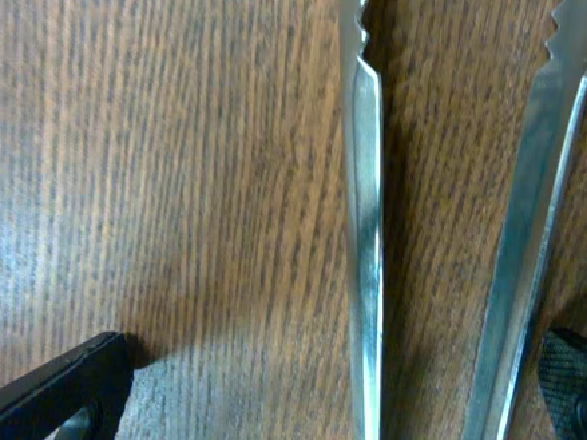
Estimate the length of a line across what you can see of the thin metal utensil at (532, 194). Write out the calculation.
Physical size ≈ 1.0 cm
Endpoints: (510, 189), (560, 202)
Size in pixels = √((560 − 510)² + (202 − 189)²) = 52 px
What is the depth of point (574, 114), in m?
0.081
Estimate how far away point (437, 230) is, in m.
0.089
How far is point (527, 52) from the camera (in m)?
0.078
